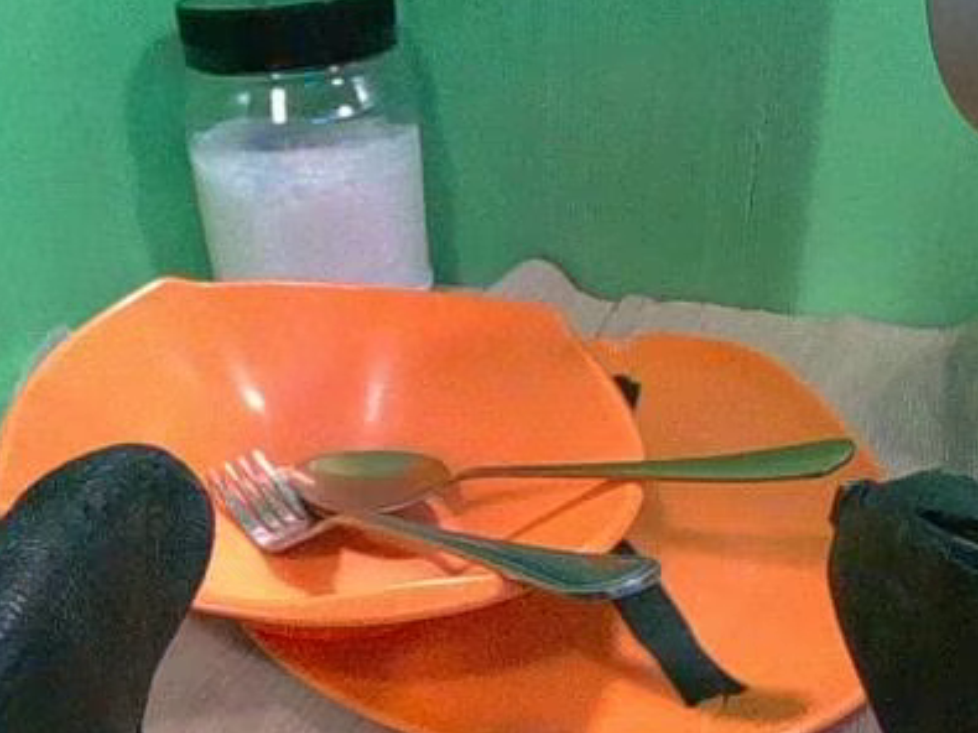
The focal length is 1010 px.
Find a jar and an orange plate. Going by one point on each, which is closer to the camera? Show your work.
Jar: at (305, 149), depth: about 42.0 cm
Orange plate: at (540, 679), depth: about 26.8 cm
Depths: 26.8 < 42.0
Answer: orange plate
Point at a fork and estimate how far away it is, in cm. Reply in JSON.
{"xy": [251, 484], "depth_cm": 32.9}
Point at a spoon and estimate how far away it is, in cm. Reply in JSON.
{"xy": [350, 481], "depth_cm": 33.1}
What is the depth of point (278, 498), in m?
0.328
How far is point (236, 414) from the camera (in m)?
0.344
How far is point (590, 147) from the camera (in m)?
0.465
